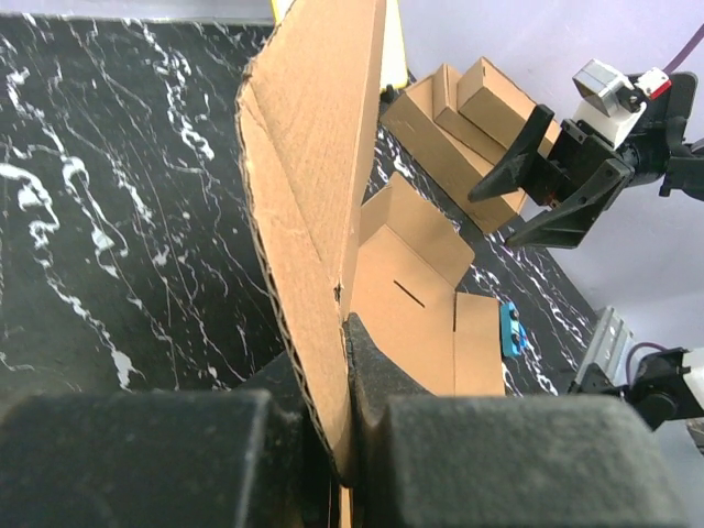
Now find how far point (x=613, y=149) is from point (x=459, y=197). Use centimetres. Approx. 29.5 centimetres.
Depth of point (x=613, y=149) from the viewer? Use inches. Approx. 16.1 inches.
